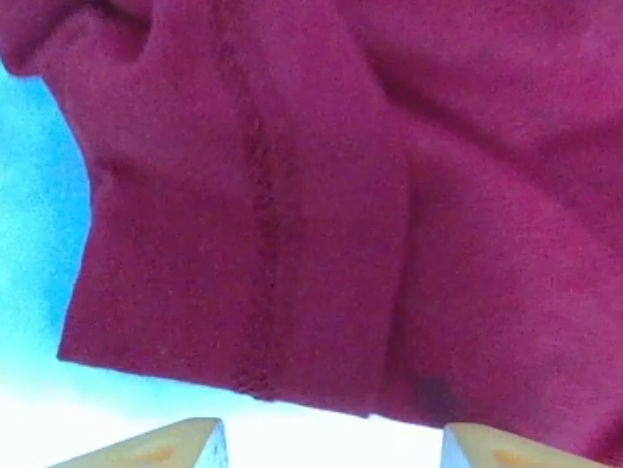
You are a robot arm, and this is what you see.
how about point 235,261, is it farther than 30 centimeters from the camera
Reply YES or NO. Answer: NO
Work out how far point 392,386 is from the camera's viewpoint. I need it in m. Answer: The depth is 0.125 meters.
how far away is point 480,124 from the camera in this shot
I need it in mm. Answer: Maybe 124 millimeters.
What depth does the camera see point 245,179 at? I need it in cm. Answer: Point 245,179 sits about 11.7 centimeters away.
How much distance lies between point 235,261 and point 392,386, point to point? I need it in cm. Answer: Straight line: 3.8 centimeters.
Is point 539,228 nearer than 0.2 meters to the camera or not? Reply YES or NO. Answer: YES
